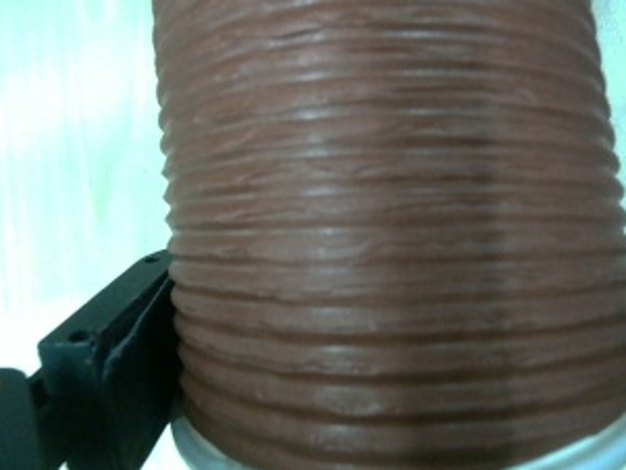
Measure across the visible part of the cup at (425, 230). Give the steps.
Physical size ≈ 6.7 cm
Opposite edges: (173, 230), (624, 230)
Apparent size = 624 - 173 = 451 px
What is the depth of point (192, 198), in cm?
6.4
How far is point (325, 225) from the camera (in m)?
0.053
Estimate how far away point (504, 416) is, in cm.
5.1
